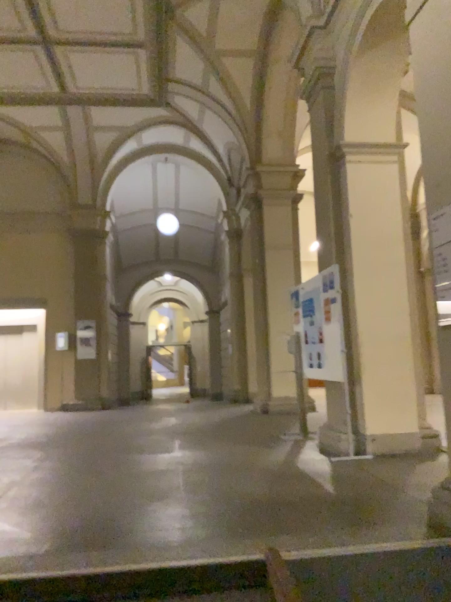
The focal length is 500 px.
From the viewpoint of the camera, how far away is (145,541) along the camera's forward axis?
283 cm

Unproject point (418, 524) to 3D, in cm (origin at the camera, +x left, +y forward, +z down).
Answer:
(-111, 289, 132)

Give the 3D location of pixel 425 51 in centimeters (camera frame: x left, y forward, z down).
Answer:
(-118, 296, -143)

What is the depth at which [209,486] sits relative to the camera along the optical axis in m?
3.92

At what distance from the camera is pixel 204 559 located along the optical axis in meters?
2.55

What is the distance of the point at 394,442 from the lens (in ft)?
16.0

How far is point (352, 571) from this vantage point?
2348 millimetres

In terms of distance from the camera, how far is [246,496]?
3619 mm

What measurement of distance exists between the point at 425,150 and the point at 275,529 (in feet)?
7.99

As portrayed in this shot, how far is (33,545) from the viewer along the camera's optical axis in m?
2.86

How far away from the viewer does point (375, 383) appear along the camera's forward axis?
4930 millimetres

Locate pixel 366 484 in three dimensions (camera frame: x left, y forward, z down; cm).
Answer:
(-107, 380, 143)

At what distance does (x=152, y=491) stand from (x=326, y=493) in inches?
51.5

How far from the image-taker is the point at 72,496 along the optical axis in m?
3.79
